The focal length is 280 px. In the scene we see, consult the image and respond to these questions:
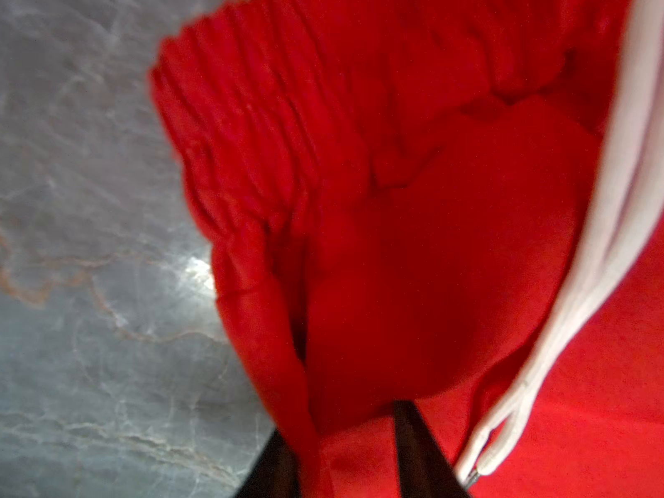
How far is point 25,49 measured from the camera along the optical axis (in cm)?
7.5

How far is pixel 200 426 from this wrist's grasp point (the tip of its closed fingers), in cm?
5.1

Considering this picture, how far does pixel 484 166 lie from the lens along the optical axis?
0.235ft

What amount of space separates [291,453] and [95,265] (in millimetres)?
74

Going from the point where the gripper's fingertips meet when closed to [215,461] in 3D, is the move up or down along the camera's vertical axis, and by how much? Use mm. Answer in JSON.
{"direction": "down", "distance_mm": 20}

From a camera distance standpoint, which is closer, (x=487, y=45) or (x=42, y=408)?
(x=487, y=45)

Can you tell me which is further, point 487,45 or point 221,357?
point 221,357

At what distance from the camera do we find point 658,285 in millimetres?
78

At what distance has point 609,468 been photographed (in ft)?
0.34

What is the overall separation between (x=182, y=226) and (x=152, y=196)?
1.1cm

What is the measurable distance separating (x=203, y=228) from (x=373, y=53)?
62 millimetres

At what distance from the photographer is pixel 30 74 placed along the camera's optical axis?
76 millimetres

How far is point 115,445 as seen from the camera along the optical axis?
0.325 ft

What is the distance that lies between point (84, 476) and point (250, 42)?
0.14m

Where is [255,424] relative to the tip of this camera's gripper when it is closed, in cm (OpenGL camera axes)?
(-3.2, -0.7, -0.6)

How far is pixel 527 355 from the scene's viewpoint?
8.9cm

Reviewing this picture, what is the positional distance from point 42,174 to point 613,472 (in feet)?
0.71

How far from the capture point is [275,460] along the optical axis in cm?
6.7

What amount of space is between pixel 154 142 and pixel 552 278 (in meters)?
0.12

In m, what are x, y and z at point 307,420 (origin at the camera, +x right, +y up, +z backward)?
(-0.006, -0.045, -0.079)

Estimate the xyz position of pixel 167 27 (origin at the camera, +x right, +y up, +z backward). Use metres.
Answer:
(-0.042, 0.053, -0.075)

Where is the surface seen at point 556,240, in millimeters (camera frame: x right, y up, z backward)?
(64, 2, -75)

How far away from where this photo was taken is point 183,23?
0.243 ft

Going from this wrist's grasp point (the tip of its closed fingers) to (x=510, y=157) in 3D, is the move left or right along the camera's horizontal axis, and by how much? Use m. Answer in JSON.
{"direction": "right", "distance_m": 0.041}
